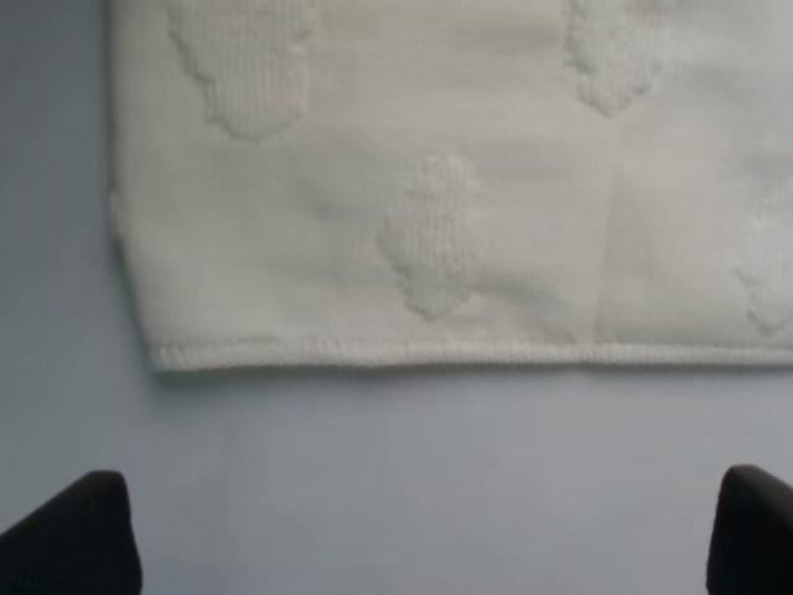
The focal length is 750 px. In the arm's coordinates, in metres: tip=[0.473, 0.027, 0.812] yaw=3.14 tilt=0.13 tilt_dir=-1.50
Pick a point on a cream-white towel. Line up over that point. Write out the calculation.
Cream-white towel: pixel (362, 182)
Spot straight below the gripper: (403, 338)
Gap right in the picture ≈ -0.011 m
Gap up in the picture ≈ 0.040 m
Picture right, in the arm's axes = (cos(yaw), sin(yaw)) = (cos(3.14), sin(3.14)) = (-1.000, 0.002)
Picture up, in the arm's axes = (-sin(yaw), cos(yaw)) = (-0.002, -1.000)
Move = gap right * picture right + gap up * picture up = -0.011 * (-1.000, 0.002) + 0.040 * (-0.002, -1.000) = (0.011, -0.040) m
Target = tip + move = (0.473, 0.027) + (0.011, -0.040) = (0.484, -0.013) m
Distance to move = sqrt(0.011^2 + (-0.040)^2) = 0.041 m
Lined up before moving (within 0.02 m)? 0.041 >= 0.02, so no
